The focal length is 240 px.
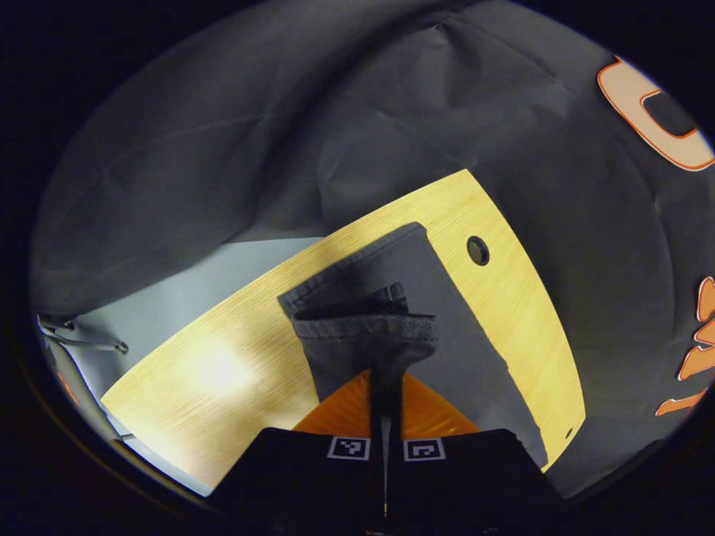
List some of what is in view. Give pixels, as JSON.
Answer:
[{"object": "dark grey jeans", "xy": [431, 313]}]

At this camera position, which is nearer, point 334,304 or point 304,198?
point 334,304

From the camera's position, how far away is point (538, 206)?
14.90 inches

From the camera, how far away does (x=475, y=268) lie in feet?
1.144

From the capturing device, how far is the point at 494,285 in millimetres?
356

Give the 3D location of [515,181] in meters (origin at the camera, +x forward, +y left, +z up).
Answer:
(0.394, -0.329, 0.216)

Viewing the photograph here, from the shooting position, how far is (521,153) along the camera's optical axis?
343mm

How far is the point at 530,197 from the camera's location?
38.4 cm

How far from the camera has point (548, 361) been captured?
36.9 cm

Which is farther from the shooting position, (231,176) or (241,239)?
(241,239)

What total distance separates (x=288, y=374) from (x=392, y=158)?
1.953ft

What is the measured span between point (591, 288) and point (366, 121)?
69.2 cm

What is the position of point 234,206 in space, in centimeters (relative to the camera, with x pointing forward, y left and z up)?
(61.3, 36.6, 20.3)

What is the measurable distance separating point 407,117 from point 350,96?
5.91 inches

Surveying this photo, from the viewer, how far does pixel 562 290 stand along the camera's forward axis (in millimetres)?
406

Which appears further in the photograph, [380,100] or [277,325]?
[380,100]

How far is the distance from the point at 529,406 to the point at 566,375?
9.09 inches

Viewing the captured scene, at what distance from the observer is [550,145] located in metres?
0.280
